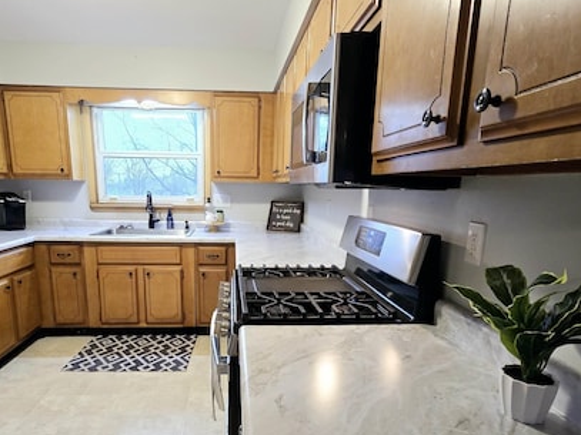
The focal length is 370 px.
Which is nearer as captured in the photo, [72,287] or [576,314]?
[576,314]

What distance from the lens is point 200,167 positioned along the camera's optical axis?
364 centimetres

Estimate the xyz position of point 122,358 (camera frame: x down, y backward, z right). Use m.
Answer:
(1.09, -2.59, -1.30)

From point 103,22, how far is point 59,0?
36 cm

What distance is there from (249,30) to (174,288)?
7.13ft

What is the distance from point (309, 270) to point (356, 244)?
305 millimetres

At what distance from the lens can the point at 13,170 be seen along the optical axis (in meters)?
3.10

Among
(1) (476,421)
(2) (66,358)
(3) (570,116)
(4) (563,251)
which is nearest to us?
(3) (570,116)

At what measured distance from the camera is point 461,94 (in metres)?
0.69

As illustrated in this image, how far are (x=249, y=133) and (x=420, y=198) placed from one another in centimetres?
233

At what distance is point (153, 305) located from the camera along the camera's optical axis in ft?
9.97

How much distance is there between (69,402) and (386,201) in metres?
2.13

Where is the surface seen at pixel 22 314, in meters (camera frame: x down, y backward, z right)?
(0.76, -2.62, -2.10)

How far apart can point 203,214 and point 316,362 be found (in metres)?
2.94

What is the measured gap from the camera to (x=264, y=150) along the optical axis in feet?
11.3

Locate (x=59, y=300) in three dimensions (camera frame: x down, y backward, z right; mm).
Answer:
(717, -2907, -1984)

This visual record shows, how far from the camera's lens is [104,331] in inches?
120

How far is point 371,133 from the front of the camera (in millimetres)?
1147

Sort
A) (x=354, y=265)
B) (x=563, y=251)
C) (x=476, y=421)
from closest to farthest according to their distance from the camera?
1. (x=476, y=421)
2. (x=563, y=251)
3. (x=354, y=265)

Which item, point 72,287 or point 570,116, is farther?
point 72,287

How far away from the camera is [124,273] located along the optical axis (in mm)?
2991

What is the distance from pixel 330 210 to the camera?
8.46 ft

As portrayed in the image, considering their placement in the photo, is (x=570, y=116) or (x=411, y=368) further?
(x=411, y=368)
